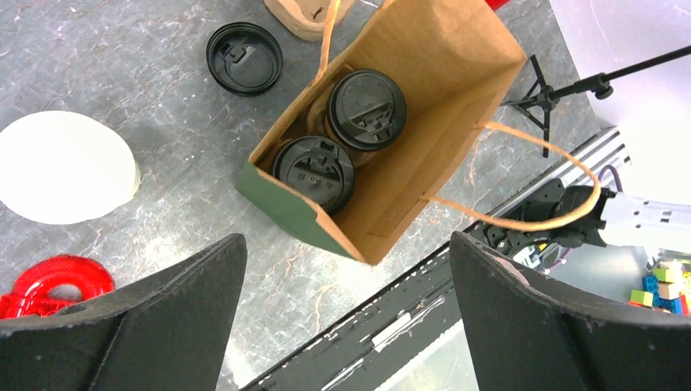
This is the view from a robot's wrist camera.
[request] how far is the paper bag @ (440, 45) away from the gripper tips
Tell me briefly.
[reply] Estimated at 24.6 cm.
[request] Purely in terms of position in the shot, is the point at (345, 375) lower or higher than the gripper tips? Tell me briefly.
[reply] The point at (345, 375) is lower in the shot.
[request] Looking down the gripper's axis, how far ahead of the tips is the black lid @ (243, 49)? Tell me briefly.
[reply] Around 35.3 cm to go.
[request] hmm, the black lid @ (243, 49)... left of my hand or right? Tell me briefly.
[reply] Should be left.
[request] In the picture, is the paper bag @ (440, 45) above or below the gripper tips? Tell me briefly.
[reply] The paper bag @ (440, 45) appears above the gripper tips in the picture.
